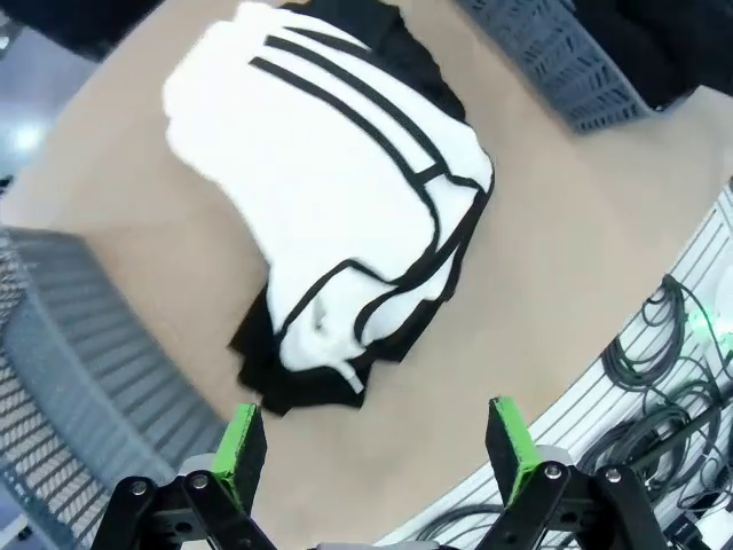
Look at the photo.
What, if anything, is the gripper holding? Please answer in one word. Nothing
The spot @ 70,377 — depth, in inches? Maybe 14.7 inches.
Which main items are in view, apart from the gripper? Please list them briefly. Black and white fabric, plastic baskets, table, coiled cables
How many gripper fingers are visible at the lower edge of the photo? Two gripper fingers are visible.
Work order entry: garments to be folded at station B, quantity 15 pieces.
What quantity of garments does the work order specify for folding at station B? The work order specifies 15 pieces.
